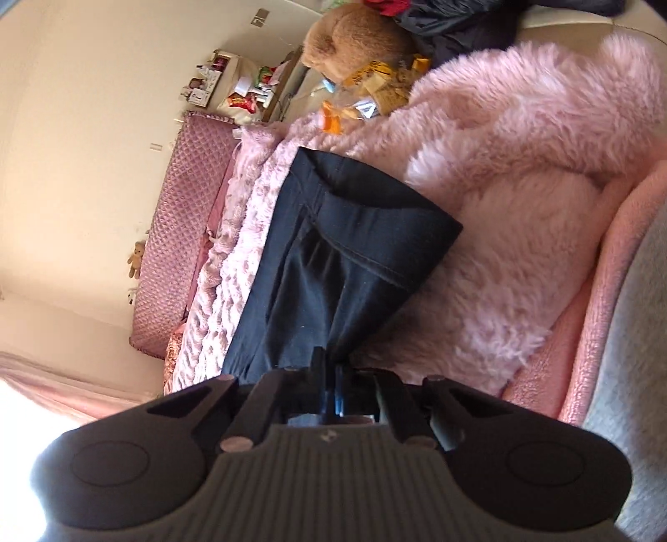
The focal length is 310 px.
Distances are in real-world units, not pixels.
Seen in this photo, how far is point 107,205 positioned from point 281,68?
1740mm

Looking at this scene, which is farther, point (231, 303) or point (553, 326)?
point (231, 303)

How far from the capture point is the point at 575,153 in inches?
4.69

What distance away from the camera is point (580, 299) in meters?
0.12

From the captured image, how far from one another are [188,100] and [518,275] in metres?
2.31

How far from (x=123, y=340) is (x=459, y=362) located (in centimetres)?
292.7

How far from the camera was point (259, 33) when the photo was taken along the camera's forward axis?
176.3cm

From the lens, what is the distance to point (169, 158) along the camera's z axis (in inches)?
79.22

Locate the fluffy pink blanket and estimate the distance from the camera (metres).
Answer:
(520,208), 0.135 metres

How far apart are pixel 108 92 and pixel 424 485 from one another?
2.73m

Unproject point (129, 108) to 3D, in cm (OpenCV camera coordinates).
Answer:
(-151.2, -129.9, 172.9)

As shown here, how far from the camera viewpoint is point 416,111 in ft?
0.69

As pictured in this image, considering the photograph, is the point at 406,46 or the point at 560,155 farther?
the point at 406,46

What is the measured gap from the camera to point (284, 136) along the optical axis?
890 mm

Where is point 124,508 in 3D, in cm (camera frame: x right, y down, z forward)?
(-3.6, 3.9, 3.4)

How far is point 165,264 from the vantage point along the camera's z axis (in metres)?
2.10

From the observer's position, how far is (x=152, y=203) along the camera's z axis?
2.12 metres

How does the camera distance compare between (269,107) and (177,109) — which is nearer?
(269,107)

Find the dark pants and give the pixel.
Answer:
[333, 249]
